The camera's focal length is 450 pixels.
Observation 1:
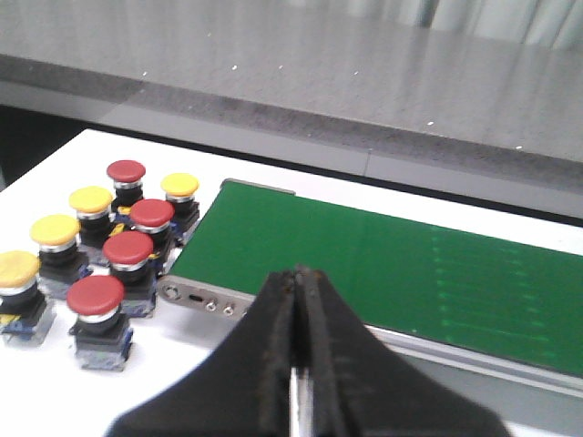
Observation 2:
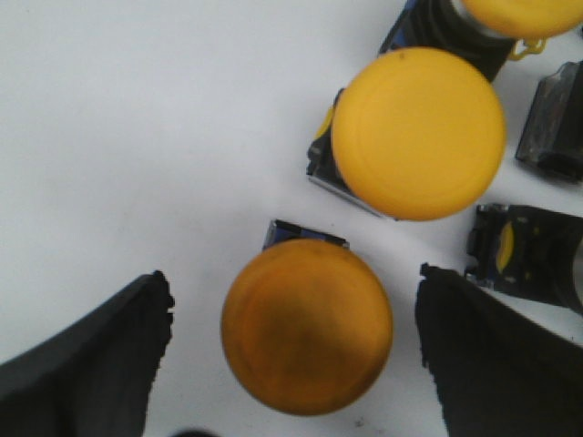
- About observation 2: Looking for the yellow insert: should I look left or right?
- Right.
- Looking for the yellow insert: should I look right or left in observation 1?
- Left.
